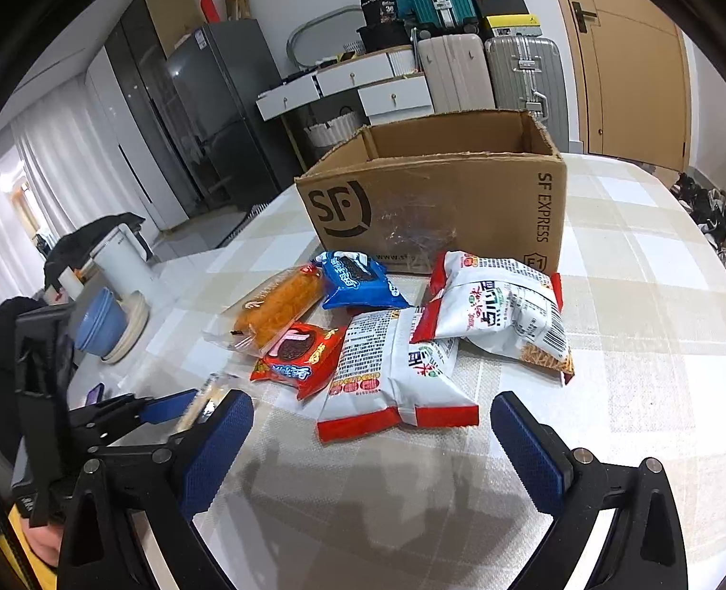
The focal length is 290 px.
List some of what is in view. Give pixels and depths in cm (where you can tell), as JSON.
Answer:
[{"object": "open SF Express cardboard box", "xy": [434, 207], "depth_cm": 20.2}, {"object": "white kettle", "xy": [120, 264]}]

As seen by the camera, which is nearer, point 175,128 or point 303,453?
point 303,453

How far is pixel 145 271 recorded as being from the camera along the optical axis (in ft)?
2.603

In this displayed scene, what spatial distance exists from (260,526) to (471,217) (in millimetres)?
257

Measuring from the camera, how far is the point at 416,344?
0.514ft

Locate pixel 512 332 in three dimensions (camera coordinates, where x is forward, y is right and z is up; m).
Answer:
(0.154, 0.087, -0.021)

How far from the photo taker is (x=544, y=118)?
103.5 centimetres

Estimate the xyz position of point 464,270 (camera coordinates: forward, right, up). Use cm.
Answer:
(17.5, 6.3, 1.6)

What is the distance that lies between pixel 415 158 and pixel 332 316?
144 mm

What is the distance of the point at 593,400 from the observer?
0.133 m

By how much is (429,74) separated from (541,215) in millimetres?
1423

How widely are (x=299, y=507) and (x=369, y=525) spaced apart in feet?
0.153

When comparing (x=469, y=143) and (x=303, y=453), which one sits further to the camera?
(x=469, y=143)

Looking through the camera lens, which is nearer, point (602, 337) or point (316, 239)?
point (602, 337)

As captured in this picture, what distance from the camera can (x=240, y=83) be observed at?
56.17 inches

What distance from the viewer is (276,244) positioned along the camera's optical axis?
0.415m

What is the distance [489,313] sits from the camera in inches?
5.97

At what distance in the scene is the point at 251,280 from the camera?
1.179ft
